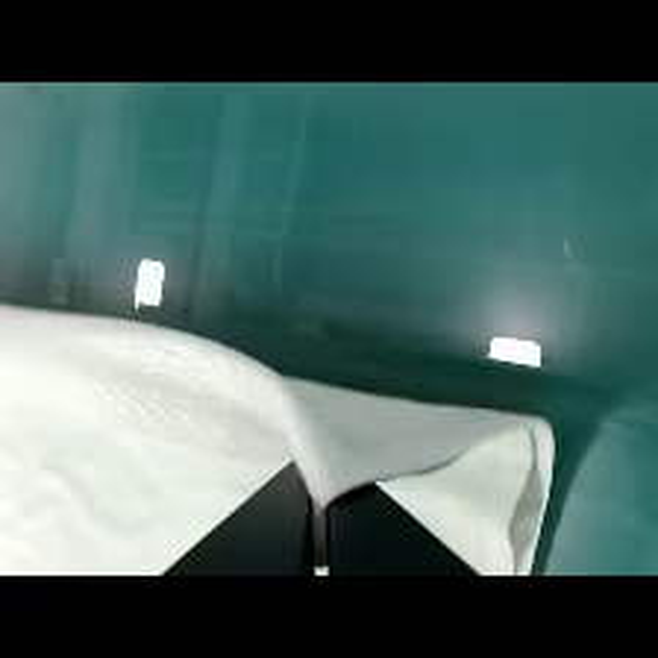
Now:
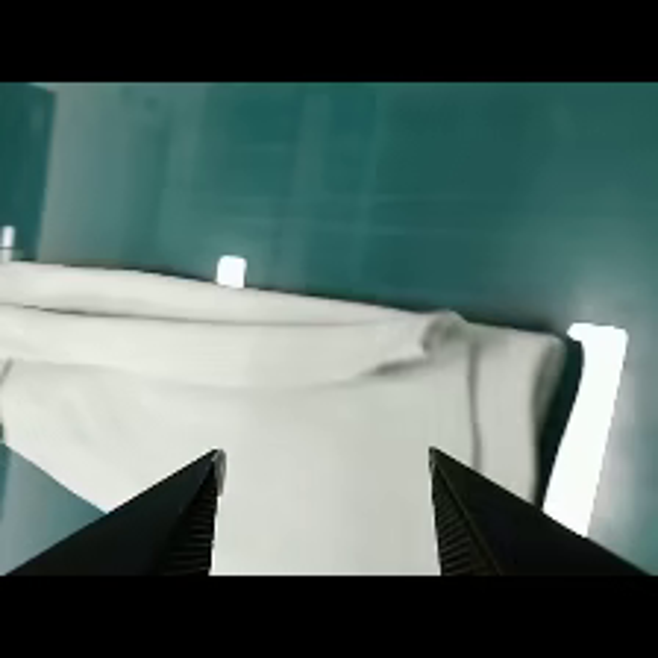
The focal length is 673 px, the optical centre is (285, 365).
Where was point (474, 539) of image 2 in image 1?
on the gripper
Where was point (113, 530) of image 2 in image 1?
on the gripper
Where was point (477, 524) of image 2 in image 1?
on the gripper
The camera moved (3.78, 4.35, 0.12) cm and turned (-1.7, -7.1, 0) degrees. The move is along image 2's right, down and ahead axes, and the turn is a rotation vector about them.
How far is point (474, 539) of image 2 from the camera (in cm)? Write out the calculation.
In image 1: it moves with the camera, so can't triangulate
Depth: about 12.9 cm
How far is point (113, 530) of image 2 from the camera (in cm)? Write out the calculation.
In image 1: it moves with the camera, so can't triangulate
Depth: about 12.1 cm
